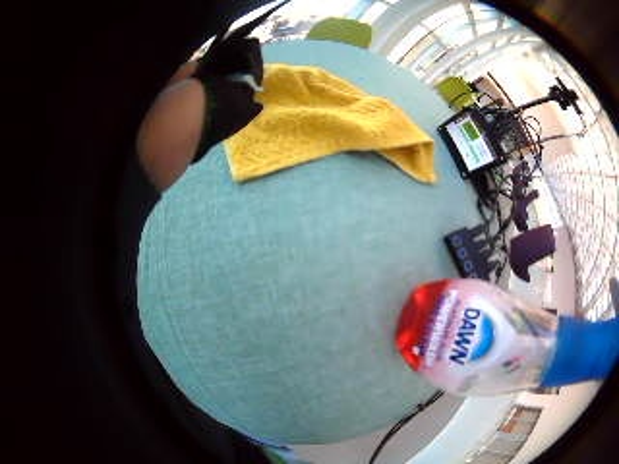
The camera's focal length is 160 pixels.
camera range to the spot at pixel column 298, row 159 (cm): 14.0
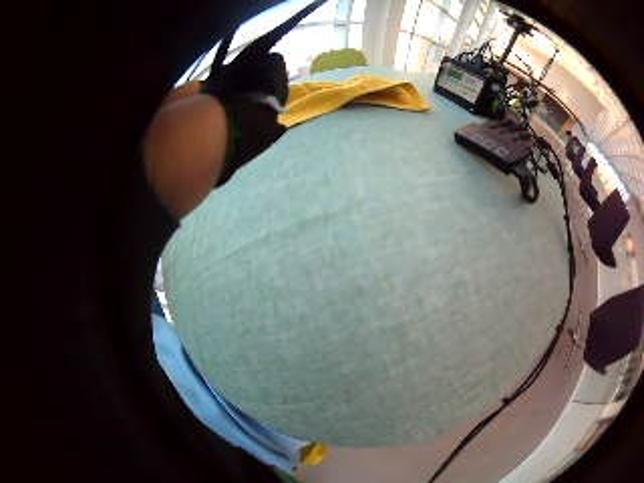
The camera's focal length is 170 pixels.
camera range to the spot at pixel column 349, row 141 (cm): 16.3
